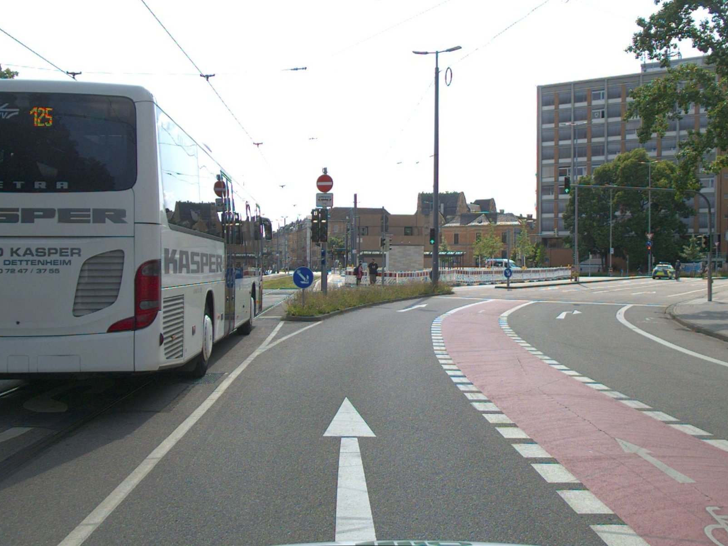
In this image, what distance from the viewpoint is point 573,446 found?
252 inches

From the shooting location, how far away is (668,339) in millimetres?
17452

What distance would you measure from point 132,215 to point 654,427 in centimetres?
550

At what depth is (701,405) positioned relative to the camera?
8.65m

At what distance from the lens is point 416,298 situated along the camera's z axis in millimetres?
33210

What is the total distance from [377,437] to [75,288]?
3134mm

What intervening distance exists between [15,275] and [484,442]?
4.59m

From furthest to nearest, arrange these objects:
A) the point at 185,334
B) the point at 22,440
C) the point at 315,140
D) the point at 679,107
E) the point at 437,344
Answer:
the point at 679,107, the point at 315,140, the point at 437,344, the point at 185,334, the point at 22,440

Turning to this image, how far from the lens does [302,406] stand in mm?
8127

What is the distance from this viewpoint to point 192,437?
655 centimetres

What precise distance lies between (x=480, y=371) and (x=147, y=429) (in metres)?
5.88

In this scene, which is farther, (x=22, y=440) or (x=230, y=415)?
(x=230, y=415)

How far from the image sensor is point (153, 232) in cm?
708

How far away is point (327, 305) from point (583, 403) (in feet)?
44.1

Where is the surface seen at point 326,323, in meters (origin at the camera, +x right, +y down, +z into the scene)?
(-1.03, 1.33, 20.38)

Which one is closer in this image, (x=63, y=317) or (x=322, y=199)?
(x=63, y=317)

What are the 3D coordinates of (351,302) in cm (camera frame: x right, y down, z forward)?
(-42, 98, 2533)

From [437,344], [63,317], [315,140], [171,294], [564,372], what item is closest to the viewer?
[63,317]

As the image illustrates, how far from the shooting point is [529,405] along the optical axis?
848 cm

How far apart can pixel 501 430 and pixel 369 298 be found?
20.5 meters

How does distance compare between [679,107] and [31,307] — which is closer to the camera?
[31,307]

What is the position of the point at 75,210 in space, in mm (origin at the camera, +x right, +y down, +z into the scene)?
(-2701, -554, 6923)

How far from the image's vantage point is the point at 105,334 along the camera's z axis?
23.0 feet
